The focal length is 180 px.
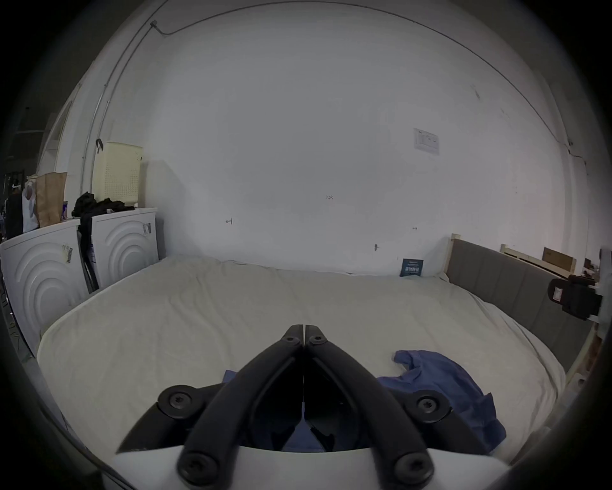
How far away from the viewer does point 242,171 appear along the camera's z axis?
3.512 feet

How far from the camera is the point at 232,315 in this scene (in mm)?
576

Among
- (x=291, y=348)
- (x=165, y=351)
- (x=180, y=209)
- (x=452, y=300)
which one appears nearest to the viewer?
(x=291, y=348)

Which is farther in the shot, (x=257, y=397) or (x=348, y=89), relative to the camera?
(x=348, y=89)

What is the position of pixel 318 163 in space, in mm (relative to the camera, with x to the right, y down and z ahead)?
(76, -508, 1043)

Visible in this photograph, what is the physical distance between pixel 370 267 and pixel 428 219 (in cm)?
54.8

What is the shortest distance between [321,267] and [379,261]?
393 mm

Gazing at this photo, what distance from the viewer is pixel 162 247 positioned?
47.84 inches

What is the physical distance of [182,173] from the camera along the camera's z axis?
108.3 centimetres

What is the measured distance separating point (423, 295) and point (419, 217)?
557 mm

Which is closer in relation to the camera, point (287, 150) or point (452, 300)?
point (452, 300)

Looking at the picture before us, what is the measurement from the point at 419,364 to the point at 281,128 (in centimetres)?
134.3

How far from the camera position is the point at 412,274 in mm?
1163

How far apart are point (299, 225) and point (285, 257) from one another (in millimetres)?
231

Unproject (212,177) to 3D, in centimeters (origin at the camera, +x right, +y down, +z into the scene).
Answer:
(-64.3, -46.8, 108.5)

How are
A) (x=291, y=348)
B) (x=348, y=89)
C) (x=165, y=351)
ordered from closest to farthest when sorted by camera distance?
(x=291, y=348) → (x=165, y=351) → (x=348, y=89)

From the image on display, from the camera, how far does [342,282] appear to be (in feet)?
3.210

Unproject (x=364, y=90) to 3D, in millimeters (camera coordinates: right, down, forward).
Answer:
(402, -1069, 902)

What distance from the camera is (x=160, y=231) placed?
1187mm

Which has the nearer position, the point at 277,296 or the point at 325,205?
the point at 277,296

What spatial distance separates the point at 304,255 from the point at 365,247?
0.400m

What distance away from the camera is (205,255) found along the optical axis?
3.950ft

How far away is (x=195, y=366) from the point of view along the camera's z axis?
333mm
